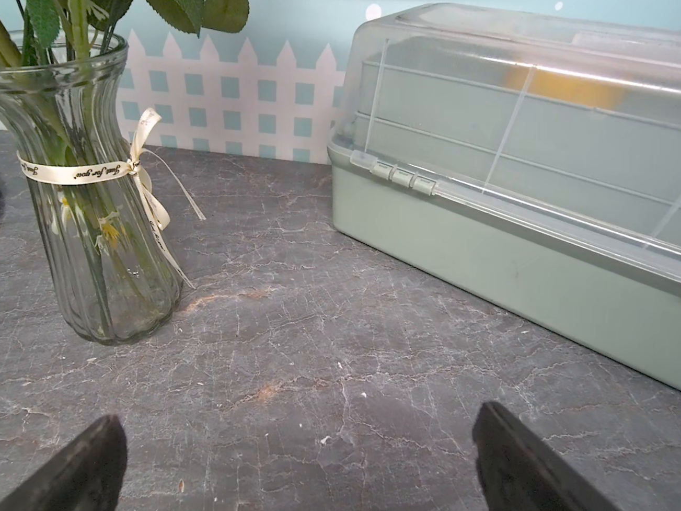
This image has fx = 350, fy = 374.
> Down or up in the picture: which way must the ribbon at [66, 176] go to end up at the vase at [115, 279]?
down
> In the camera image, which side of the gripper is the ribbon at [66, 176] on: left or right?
left
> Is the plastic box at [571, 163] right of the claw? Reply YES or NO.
YES
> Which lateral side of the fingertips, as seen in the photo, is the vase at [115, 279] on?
left
